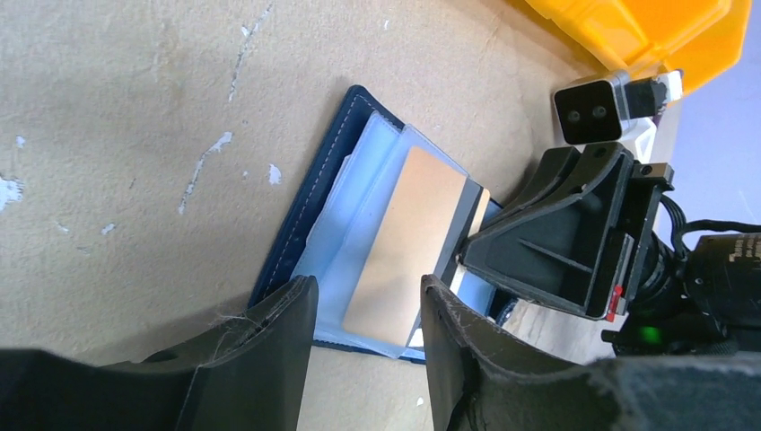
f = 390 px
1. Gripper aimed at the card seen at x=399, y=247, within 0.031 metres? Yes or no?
Yes.
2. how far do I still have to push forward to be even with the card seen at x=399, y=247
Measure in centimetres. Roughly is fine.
3 centimetres.
